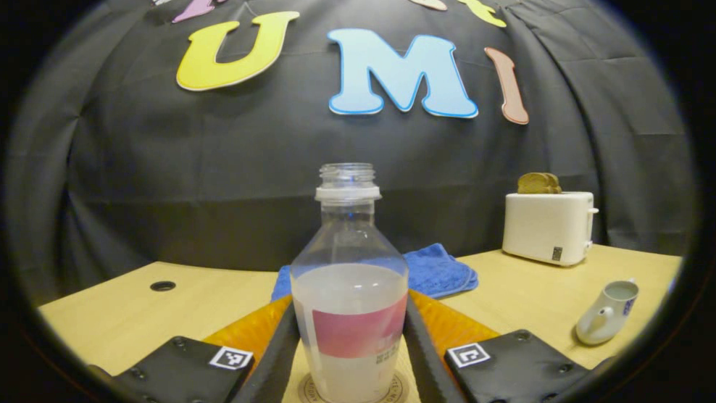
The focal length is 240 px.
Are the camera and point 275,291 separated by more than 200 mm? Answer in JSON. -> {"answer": true}
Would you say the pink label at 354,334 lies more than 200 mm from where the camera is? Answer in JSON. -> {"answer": false}
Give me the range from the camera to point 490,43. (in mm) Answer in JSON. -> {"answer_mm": 550}
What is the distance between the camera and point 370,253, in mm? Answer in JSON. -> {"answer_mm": 106}
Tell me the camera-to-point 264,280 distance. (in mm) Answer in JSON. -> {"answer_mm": 427}
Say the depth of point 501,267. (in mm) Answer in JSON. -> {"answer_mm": 430}
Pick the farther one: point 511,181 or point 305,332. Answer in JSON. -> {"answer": "point 511,181"}
